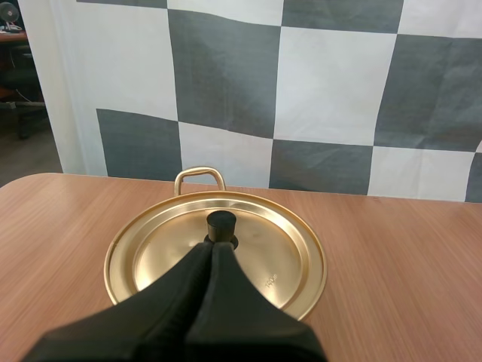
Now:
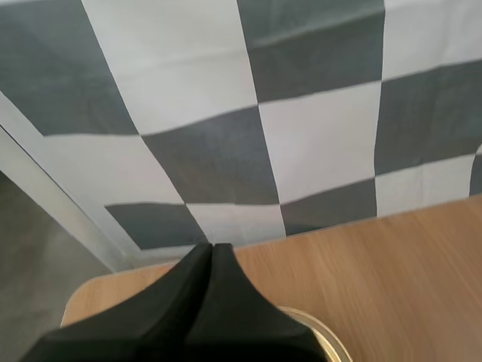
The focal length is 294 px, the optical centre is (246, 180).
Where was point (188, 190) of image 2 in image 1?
[188, 105]
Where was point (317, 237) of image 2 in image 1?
[301, 195]
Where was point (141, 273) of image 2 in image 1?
[103, 181]
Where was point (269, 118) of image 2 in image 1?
[288, 42]
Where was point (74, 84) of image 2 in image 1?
out of view
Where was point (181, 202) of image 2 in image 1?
[175, 119]
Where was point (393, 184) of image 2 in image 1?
[390, 161]
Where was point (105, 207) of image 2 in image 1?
[97, 110]
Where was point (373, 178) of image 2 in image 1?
[371, 146]
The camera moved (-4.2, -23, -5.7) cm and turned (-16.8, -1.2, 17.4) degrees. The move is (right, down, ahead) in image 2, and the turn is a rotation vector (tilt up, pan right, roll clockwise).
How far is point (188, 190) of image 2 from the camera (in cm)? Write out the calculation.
Same point in image 1: (188, 105)
Lens distortion: small
With the camera's turn undone = (188, 105) rotated by (16.8, 1.2, -17.4) degrees = (152, 29)
Parallax in y = 29 - 190 = -161 px
Pixels from centre = 29 - 180 = -151 px
Depth = (focal length * move down - pixels from centre * move ahead) / parallax = (294 * (-23) - (-151) * (-5.7)) / (-161) = (-6762 - 860.7) / (-161) = -7622.7 / (-161) = 47.3 cm
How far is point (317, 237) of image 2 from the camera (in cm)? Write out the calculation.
Same point in image 1: (301, 195)
Lens distortion: small
With the camera's turn undone = (301, 195) rotated by (16.8, 1.2, -17.4) degrees = (298, 89)
Parallax in y = 89 - 237 = -148 px
Pixels from centre = 89 - 180 = -91 px
Depth = (focal length * move down - pixels from centre * move ahead) / parallax = (294 * (-23) - (-91) * (-5.7)) / (-148) = (-6762 - 518.7) / (-148) = -7280.7 / (-148) = 49.2 cm
